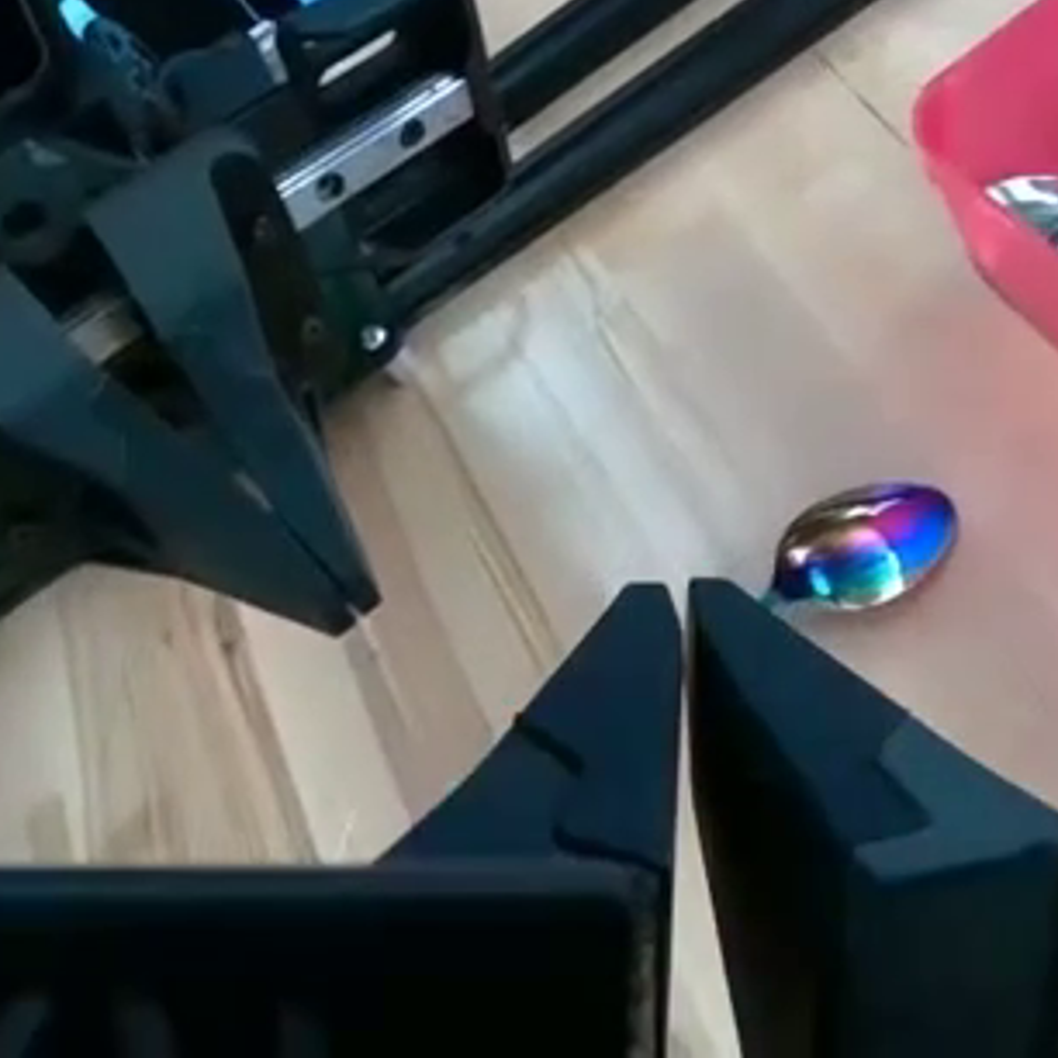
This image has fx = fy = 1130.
Operator: Roughly how long would you say the iridescent spoon at pixel [869, 541] is? (in mm)
Robot: That's around 49 millimetres.
Operator: the iridescent spoon at pixel [869, 541], width
(in mm)
Robot: That'd be about 33 millimetres.
